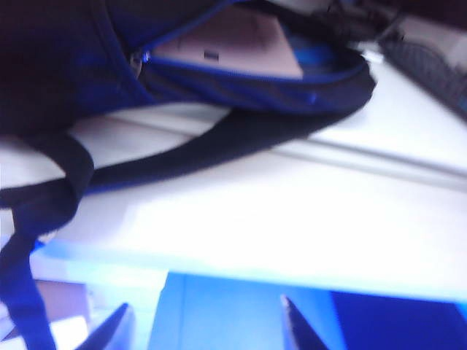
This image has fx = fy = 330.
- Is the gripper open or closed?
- Open, with its fingers apart
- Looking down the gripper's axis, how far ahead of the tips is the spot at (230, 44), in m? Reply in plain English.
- Around 0.329 m to go.
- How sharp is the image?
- Blurry, with a hazy blue-purple tint
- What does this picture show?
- A dark, partly unzipped bag with a pinkish flat item inside lies on a white surface with its strap trailing down, while blue and dark blue shapes and two gripper fingers appear along the bottom.
